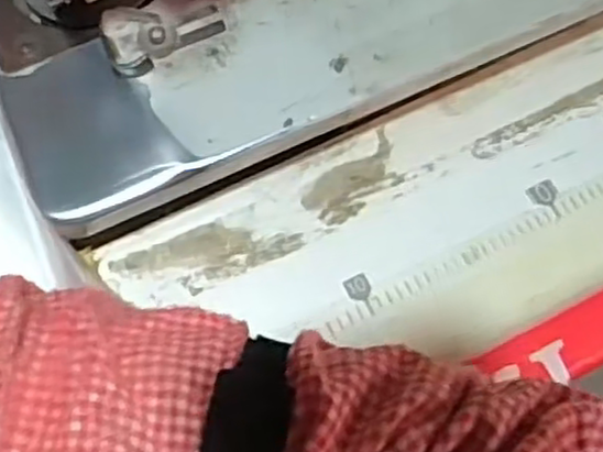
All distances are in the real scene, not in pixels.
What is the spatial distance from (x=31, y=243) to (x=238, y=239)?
93 mm

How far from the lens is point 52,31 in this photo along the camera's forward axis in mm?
340

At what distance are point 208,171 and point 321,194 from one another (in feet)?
0.221

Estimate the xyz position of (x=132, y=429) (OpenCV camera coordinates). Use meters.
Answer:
(-0.046, 0.055, 0.222)

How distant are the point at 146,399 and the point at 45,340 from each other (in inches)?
1.35

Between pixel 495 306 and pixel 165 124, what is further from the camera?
pixel 495 306

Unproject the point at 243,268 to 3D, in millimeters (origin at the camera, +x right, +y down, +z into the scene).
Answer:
(-27, 19, 366)

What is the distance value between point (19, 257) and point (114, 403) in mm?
131

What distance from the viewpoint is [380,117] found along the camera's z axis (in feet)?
1.289

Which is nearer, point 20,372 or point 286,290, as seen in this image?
point 20,372

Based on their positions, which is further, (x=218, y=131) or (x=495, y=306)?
(x=495, y=306)

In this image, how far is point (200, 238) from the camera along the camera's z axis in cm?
36.8

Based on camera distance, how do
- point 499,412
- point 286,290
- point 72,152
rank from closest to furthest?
point 499,412 < point 72,152 < point 286,290

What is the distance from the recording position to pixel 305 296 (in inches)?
14.32

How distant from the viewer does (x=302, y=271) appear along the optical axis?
0.366 metres

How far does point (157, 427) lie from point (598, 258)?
233 millimetres

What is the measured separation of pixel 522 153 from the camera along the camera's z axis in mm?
389

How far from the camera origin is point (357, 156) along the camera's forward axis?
38.4 cm

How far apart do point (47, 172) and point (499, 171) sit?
211mm

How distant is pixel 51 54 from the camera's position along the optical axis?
0.336 metres

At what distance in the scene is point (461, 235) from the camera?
374 millimetres

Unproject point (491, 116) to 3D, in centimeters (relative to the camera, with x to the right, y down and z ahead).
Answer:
(9.4, -5.5, 39.4)

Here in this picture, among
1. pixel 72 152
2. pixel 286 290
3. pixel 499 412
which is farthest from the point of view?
pixel 286 290
